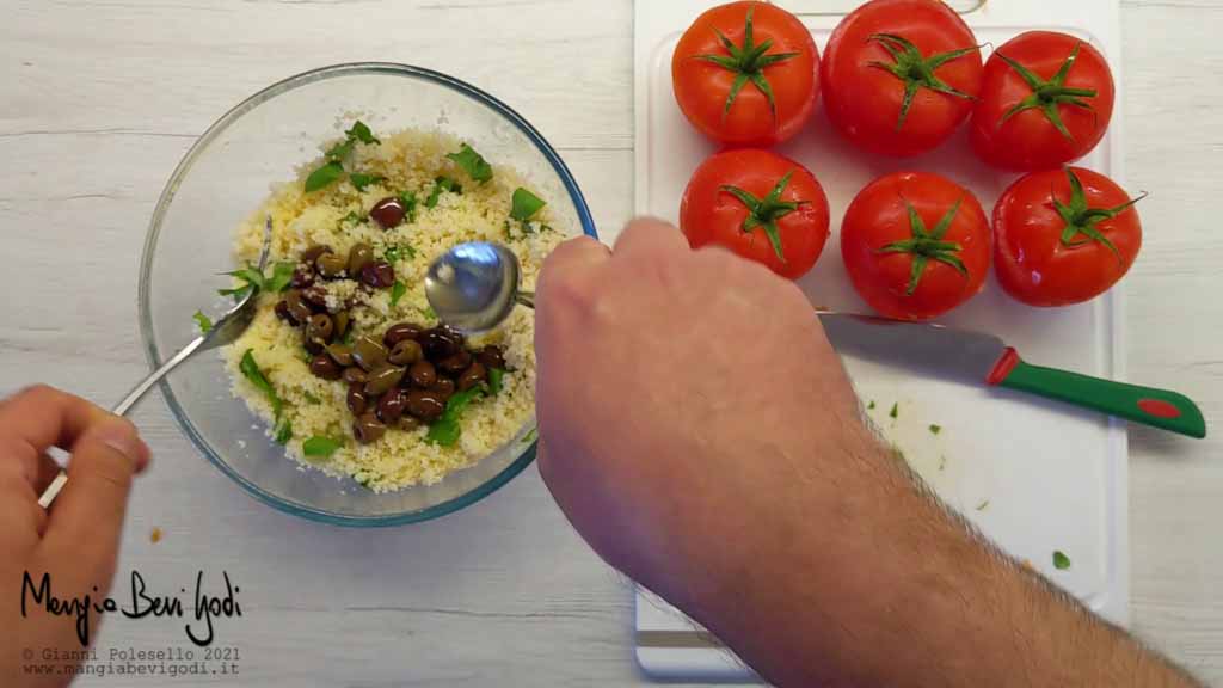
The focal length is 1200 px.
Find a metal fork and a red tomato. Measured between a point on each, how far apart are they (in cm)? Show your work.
Metal fork: at (197, 345), depth ≈ 57.9 cm
Red tomato: at (757, 209), depth ≈ 58.4 cm
Gap in the image plane ≈ 27.9 cm
Depth gap = 58.4 − 57.9 = 0.5 cm
Distance = √(gap in the image plane² + depth gap²) = √(27.9² + 0.5²) = 27.9 cm
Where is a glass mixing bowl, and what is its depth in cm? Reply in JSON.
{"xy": [239, 191], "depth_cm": 62.2}
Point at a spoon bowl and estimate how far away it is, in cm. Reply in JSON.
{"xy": [474, 287], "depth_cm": 56.2}
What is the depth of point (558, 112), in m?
0.66
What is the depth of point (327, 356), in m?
0.59
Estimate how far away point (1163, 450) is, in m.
0.65
